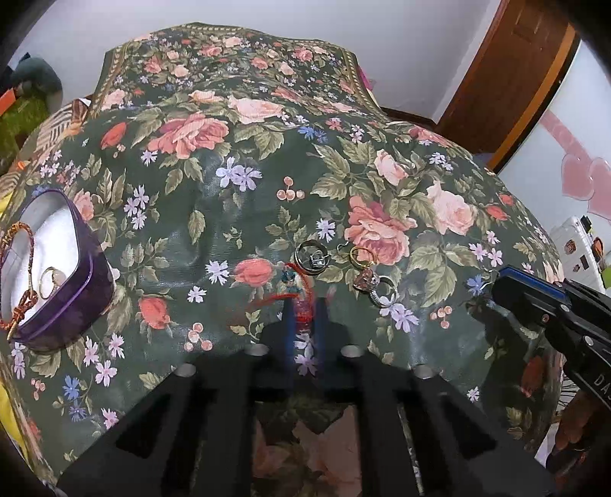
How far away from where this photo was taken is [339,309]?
131 millimetres

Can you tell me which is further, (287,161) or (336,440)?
(287,161)

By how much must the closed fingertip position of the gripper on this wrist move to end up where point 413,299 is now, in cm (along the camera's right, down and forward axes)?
(7.0, 0.0, 1.0)

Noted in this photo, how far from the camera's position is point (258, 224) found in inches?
5.57

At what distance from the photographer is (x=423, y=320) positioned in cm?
13.1

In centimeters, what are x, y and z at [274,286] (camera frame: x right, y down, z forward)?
(-1.8, 2.3, 13.1)

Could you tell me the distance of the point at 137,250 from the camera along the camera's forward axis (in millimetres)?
116

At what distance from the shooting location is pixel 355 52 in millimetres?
1139

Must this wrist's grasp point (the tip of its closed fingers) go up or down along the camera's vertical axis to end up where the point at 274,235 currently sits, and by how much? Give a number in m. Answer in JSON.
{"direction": "up", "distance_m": 0.041}

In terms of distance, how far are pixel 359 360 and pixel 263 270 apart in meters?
0.080

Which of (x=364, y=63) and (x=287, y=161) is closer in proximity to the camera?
(x=287, y=161)

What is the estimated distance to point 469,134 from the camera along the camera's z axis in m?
1.405

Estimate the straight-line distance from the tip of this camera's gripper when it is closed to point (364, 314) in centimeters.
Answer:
3.6

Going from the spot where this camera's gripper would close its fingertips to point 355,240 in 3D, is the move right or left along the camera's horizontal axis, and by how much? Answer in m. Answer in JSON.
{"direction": "right", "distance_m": 0.034}

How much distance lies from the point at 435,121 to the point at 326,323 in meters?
2.424

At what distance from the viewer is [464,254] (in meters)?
0.143

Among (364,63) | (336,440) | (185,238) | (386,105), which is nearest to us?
(336,440)

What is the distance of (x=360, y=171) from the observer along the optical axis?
0.178m

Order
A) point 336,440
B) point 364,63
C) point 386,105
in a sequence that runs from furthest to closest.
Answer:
point 386,105, point 364,63, point 336,440

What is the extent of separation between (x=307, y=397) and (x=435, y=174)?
0.196 metres

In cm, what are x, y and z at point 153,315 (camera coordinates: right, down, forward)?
(-7.9, 3.6, 9.9)

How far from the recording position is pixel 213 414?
0.158 ft

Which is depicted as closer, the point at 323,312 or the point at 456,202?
the point at 323,312

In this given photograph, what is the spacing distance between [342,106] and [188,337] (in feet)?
1.830

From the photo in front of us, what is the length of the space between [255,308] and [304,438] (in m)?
0.073

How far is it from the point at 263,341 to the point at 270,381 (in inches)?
0.77

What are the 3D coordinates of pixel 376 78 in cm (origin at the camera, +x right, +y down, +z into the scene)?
(51.9, -124.5, 136.7)
